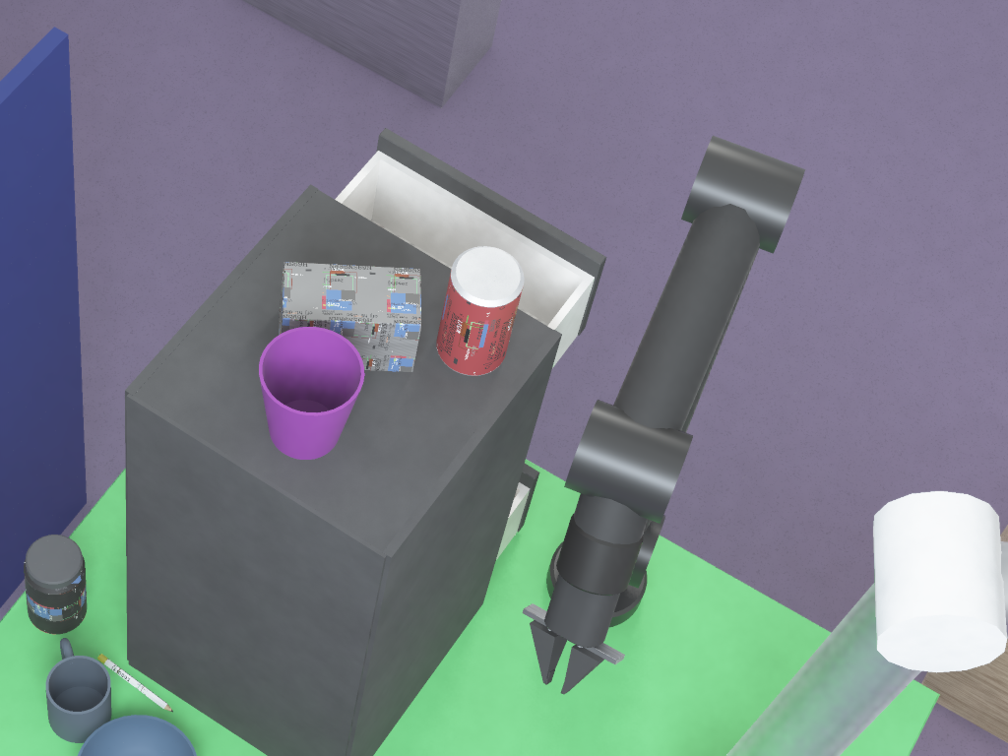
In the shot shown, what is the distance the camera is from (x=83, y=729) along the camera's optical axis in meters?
2.37

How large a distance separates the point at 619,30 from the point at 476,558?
2015 mm

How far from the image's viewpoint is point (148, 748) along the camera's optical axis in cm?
239.3

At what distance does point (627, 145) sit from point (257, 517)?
6.948 feet

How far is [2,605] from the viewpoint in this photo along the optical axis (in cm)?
334.3

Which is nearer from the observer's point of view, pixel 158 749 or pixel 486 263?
pixel 486 263

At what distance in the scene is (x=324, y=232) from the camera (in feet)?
6.91

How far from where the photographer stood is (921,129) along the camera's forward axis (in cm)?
412.3

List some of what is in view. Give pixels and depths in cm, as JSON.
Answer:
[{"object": "mug", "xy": [78, 695], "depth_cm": 242.0}, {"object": "jar", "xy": [55, 584], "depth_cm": 235.7}]

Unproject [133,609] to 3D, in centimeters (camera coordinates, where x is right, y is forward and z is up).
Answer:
(-39.3, 233.0, -24.6)

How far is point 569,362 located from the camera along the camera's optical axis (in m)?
3.73

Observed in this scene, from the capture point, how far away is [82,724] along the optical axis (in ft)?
7.73

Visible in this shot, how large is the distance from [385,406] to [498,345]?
11.8cm

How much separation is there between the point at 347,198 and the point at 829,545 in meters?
1.65

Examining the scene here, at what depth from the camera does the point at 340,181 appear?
12.684ft

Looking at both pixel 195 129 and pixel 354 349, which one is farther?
pixel 195 129

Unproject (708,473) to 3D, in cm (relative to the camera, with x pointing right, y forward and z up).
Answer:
(33.9, 364.7, -15.9)

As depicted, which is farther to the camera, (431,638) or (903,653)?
(431,638)
